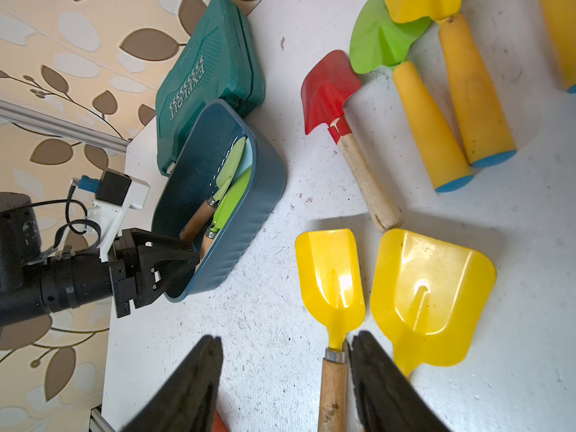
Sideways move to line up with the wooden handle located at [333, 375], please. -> Right: 4.5 cm
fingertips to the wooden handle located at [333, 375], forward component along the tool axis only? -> 6.7 cm
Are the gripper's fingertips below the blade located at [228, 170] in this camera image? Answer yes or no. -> Yes
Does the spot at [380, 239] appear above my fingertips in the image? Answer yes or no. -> Yes
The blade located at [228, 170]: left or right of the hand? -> Left
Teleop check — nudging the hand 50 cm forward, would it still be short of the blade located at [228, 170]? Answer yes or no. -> No
